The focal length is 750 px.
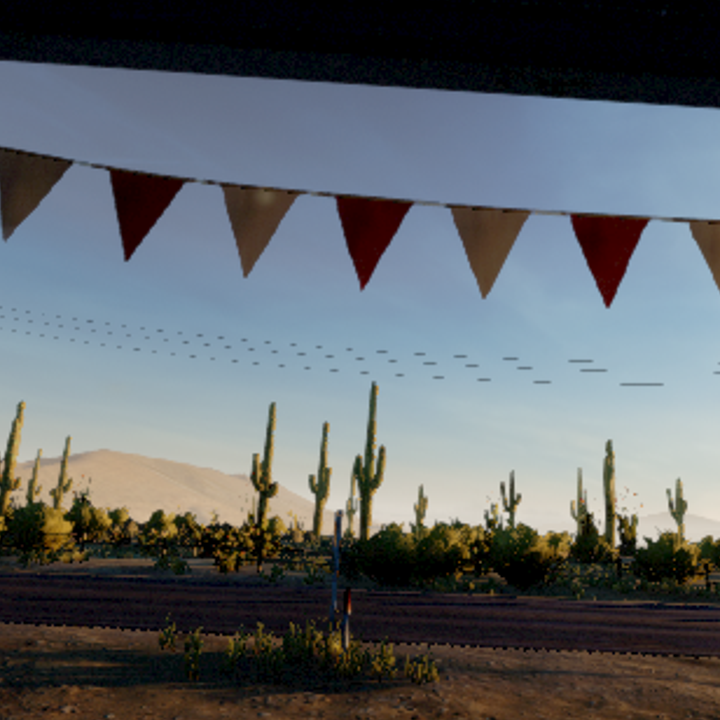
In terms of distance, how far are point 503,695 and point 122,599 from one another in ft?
28.6

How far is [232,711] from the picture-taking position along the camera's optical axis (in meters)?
7.00

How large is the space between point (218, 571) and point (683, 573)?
14.1 m

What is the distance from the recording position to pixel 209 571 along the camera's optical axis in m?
22.3

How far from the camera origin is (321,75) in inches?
139

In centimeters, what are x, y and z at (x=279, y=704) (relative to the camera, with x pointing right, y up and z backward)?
(-76, -329, -729)

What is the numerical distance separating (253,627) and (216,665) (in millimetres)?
2431

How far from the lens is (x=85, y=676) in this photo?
315 inches

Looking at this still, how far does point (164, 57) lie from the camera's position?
350 centimetres

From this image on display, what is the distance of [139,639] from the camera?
33.7 ft

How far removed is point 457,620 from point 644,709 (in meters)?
5.84

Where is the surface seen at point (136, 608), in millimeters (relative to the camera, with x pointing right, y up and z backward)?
(-3723, -4157, -12847)

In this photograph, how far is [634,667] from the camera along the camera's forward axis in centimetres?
968

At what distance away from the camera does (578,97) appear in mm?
3531

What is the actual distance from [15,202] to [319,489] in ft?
213

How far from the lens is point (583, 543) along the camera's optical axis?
38.6 meters

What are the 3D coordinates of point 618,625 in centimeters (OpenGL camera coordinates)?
(478, -486, -1375)
